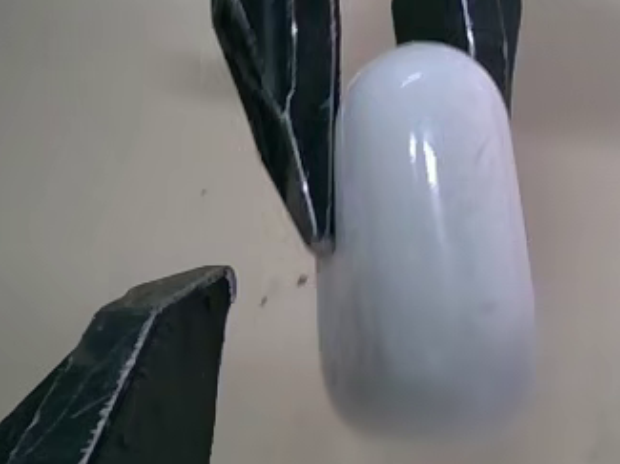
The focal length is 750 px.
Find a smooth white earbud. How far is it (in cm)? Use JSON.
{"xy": [424, 283], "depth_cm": 8.9}
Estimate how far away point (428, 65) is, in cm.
9.5
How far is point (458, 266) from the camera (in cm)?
8.9
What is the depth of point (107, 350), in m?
0.071
